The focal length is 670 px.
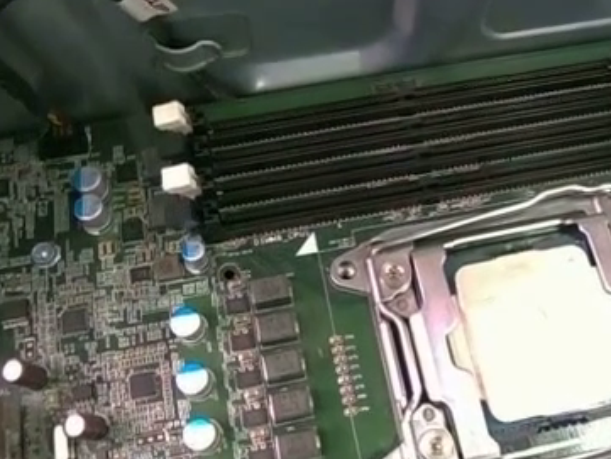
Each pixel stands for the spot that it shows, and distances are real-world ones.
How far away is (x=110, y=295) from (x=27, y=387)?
1.22 inches

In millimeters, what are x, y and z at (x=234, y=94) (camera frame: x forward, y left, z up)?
(212, 22, 42)

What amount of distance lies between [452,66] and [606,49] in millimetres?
51

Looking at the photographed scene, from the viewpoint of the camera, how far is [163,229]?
19.2cm

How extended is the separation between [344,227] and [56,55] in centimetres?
9.0

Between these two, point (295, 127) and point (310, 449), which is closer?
point (310, 449)

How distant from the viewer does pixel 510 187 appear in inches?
7.72

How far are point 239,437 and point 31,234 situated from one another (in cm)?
8.3

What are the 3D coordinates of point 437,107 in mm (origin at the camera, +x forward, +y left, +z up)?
(205, -41, 38)

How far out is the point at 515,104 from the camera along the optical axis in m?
0.205

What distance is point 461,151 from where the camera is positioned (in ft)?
0.651

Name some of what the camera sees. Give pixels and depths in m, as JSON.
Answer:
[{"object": "green motherboard", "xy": [122, 326], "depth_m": 0.186}]

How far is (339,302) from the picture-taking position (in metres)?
0.186

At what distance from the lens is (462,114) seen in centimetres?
20.3

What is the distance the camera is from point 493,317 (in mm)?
175

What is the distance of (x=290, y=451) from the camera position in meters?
0.166

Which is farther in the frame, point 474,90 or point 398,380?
point 474,90

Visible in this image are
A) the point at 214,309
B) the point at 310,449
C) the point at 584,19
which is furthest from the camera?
the point at 584,19
